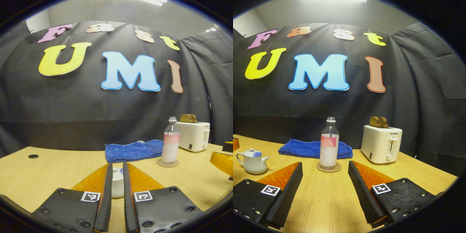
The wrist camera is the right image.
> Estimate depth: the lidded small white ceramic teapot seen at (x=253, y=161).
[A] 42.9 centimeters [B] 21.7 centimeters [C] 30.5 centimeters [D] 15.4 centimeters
D
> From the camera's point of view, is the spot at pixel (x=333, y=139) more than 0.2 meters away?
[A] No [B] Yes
B
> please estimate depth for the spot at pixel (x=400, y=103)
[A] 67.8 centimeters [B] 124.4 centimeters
A
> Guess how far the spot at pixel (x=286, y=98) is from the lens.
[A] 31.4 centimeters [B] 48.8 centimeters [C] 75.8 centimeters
B
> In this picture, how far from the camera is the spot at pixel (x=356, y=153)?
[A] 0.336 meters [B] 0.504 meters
B
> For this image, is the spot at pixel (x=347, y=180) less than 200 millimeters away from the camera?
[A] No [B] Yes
A
